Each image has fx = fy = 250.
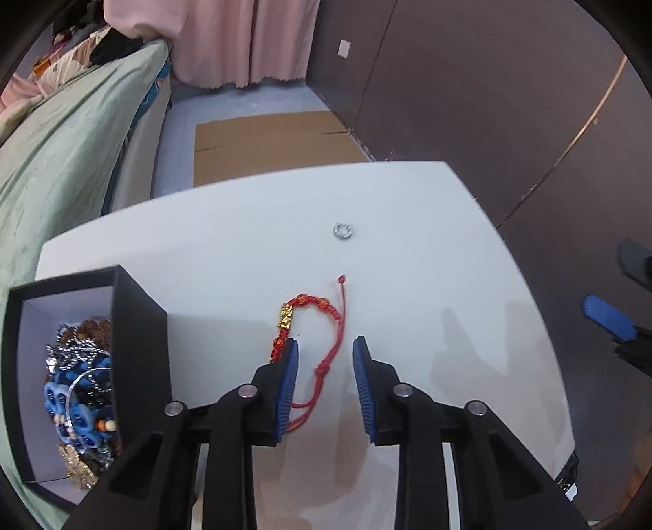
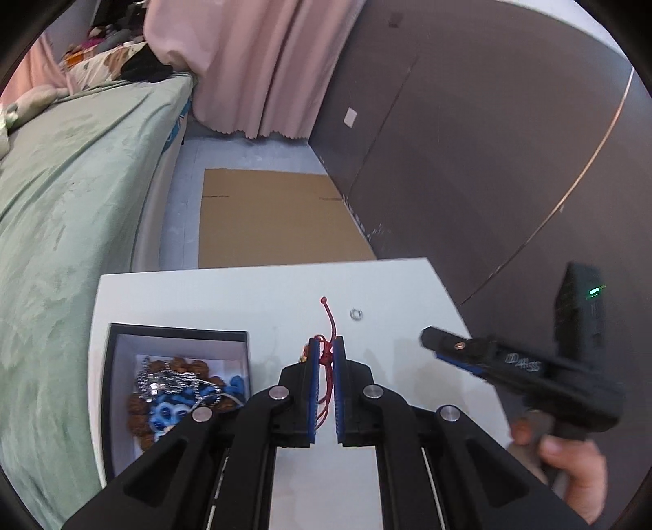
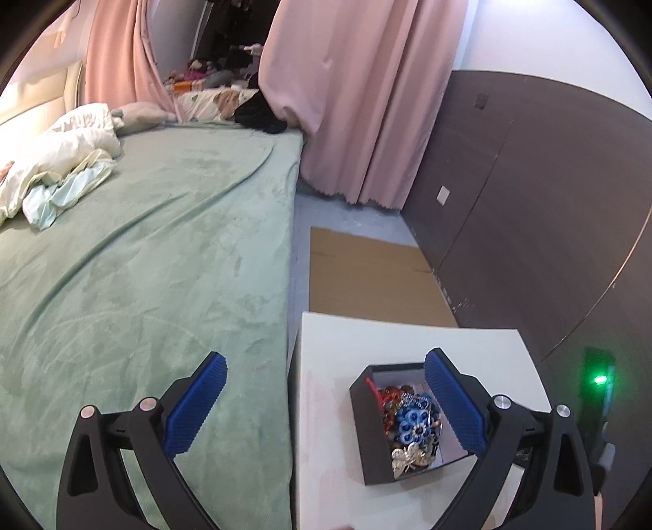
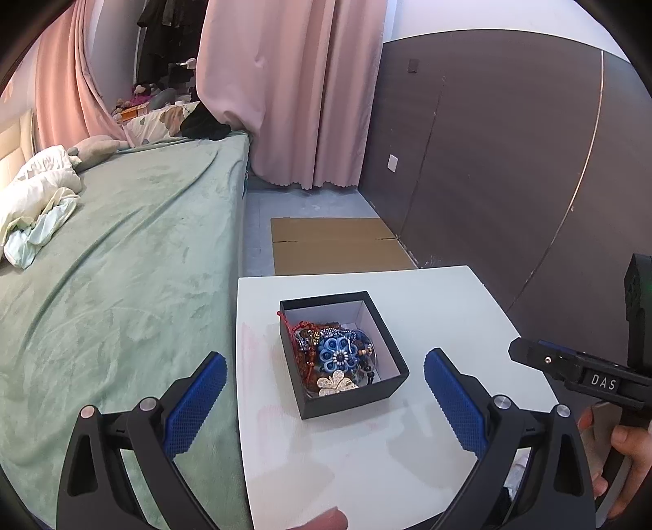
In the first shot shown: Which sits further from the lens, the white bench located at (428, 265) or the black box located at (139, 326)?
The white bench
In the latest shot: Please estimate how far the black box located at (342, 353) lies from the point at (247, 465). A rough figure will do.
Approx. 0.15 m
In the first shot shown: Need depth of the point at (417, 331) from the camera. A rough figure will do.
Approx. 0.15 m
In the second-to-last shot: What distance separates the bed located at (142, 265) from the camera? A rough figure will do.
Approx. 0.31 m
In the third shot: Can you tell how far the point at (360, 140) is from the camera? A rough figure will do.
Approx. 1.33 m
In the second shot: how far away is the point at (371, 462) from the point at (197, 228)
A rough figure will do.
Approx. 0.91 m
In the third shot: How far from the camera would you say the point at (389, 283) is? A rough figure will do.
Approx. 1.15 m
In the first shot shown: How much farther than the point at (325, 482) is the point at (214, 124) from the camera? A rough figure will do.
Approx. 0.81 m
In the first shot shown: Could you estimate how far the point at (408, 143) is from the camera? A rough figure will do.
Approx. 0.71 m
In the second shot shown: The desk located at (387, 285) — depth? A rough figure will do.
Approx. 0.31 m
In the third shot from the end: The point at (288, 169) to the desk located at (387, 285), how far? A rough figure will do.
Approx. 1.16 m
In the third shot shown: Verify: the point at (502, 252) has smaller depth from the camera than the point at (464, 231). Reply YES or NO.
YES
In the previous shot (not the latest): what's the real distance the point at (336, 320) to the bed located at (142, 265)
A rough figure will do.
Approx. 0.31 m
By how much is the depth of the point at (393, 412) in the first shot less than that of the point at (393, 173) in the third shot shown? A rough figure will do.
1.41 m
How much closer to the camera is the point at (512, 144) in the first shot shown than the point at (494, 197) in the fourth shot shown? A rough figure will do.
0.30 m
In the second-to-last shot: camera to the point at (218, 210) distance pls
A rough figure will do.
Approx. 0.47 m
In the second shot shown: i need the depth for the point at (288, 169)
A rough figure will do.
Approx. 1.26 m
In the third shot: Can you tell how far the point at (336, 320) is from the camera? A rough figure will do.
Approx. 0.33 m
